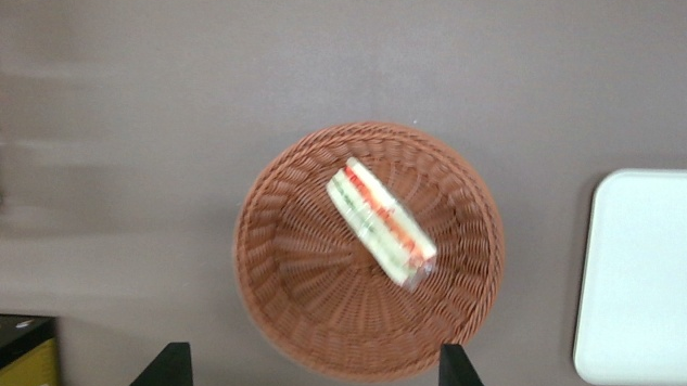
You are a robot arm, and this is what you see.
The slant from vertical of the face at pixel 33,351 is 2 deg.
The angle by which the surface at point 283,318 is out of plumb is 37 deg.
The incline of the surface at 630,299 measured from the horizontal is 0 deg.
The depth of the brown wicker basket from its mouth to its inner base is 45 millimetres.
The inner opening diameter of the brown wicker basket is 274 millimetres.
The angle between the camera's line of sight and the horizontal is 83 deg.
